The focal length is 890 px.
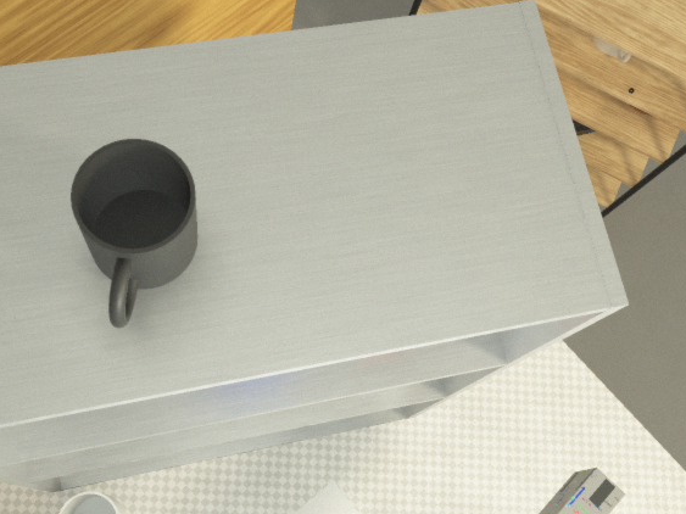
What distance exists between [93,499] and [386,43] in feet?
2.762

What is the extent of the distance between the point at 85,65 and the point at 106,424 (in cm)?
33.3

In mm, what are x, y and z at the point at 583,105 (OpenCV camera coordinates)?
(505, -319, 1885)

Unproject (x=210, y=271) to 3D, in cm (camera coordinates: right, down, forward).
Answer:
(-9.1, 1.0, 61.4)

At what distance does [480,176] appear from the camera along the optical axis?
0.663 meters

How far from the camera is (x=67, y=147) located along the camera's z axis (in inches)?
24.61

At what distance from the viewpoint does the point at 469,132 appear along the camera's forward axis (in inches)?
26.47

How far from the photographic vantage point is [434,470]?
4.343 feet

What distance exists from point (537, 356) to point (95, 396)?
3.087 feet

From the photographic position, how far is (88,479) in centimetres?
124.0

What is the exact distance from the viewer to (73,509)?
1.217 meters

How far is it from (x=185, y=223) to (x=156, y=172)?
0.228ft

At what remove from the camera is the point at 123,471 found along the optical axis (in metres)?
1.250

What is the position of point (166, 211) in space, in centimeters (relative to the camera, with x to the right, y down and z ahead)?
(-12.3, -3.2, 61.8)

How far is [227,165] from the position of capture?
0.638 meters

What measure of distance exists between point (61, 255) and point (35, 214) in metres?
0.034

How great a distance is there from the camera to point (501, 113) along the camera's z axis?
68.1 cm
